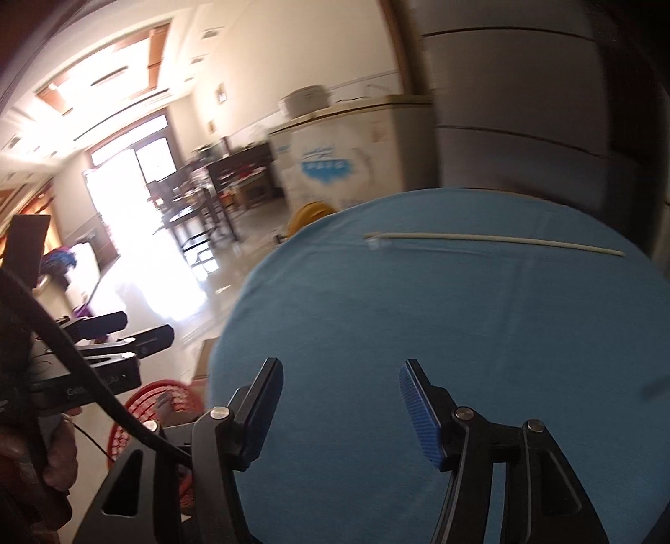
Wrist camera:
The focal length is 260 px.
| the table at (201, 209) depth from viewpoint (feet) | 7 |
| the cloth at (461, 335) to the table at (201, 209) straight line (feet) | 9 |
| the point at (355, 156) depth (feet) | 4 |
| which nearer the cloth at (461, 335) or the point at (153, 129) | cloth at (461, 335) |
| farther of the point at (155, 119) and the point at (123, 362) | point at (155, 119) |
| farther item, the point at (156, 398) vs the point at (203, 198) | point at (203, 198) |
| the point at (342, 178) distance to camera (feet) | 4 |
